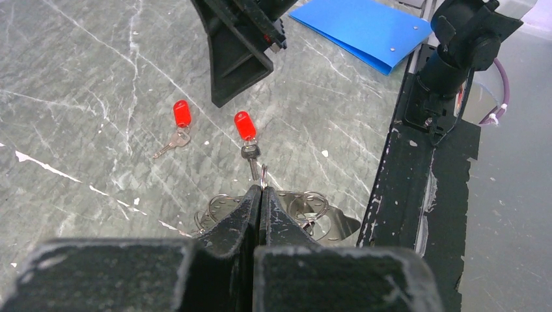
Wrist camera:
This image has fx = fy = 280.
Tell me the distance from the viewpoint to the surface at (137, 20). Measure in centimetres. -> That's 50.0 cm.
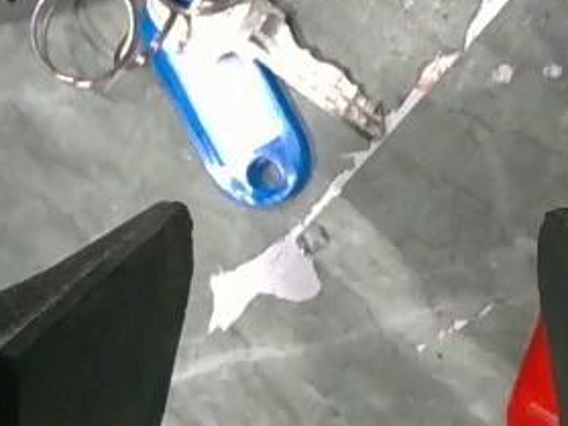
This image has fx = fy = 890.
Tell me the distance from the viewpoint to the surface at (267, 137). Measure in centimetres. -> That's 17.6 cm.
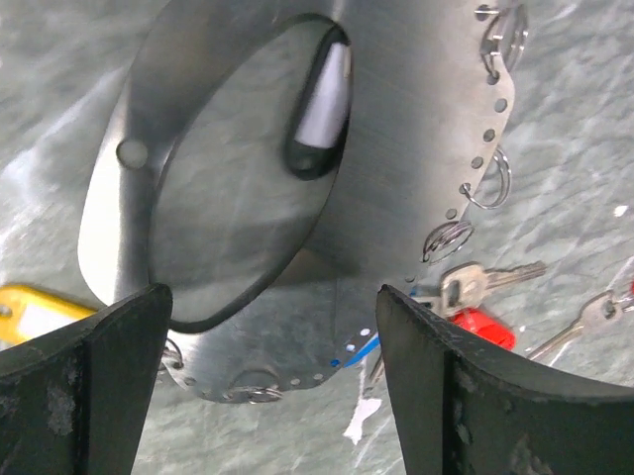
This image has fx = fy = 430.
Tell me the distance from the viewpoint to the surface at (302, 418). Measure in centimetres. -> That's 20.2 cm.
